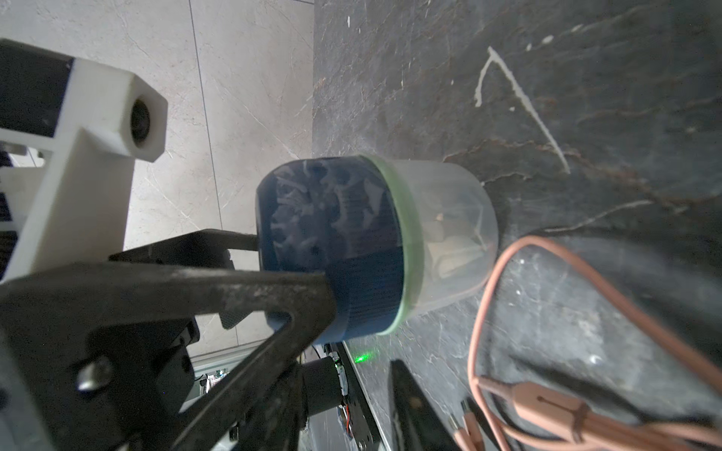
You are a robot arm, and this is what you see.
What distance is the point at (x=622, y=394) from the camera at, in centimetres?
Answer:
9.0
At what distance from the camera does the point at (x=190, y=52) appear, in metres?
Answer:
0.411
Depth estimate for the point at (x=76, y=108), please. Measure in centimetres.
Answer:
8.2
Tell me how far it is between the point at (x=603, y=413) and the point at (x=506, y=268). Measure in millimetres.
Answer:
58
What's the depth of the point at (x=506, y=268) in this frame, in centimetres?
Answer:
12.6
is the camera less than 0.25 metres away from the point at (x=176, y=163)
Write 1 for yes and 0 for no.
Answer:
0
